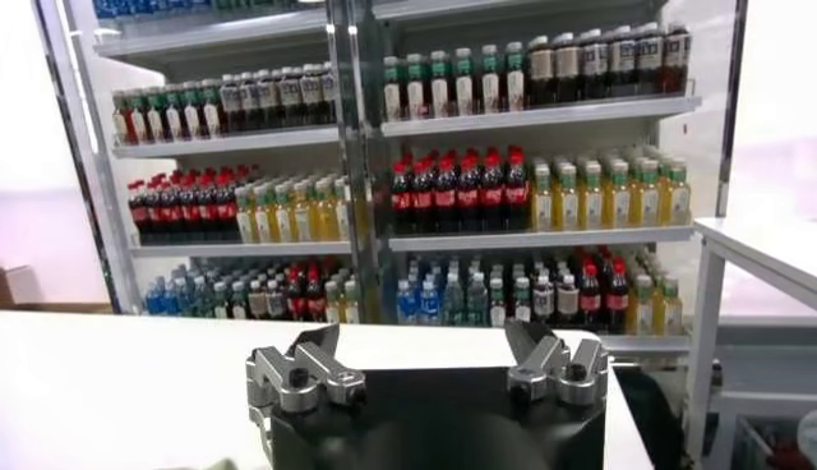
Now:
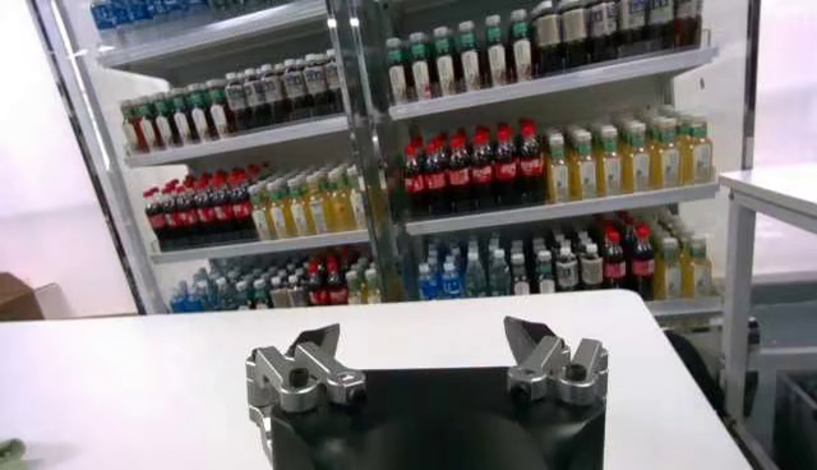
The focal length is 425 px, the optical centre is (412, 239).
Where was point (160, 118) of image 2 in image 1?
[152, 112]
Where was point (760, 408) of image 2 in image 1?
[718, 450]
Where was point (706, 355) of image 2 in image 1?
[670, 394]
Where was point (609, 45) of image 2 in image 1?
[599, 84]
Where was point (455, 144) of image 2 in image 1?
[443, 165]
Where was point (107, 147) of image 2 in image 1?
[97, 135]
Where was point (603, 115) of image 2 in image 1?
[589, 150]
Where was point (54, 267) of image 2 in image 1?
[29, 251]
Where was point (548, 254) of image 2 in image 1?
[526, 281]
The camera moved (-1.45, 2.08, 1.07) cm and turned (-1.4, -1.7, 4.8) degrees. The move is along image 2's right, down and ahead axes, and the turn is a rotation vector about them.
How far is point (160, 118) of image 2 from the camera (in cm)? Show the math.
Match in image 1: (152, 112)
Lens distortion: small
Corrected for the turn = (152, 112) rotated by (1.4, 1.7, -4.8) degrees = (157, 125)
Parallax in y = 125 - 118 = 7 px, too small to triangulate
Depth by eye ~ 143.7 cm
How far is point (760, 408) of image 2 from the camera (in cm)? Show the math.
Match in image 1: (718, 450)
Lens distortion: small
Corrected for the turn = (718, 450) rotated by (1.4, 1.7, -4.8) degrees = (751, 415)
Parallax in x = 751 - 760 = -9 px, too small to triangulate
Depth by eye ~ 112.9 cm
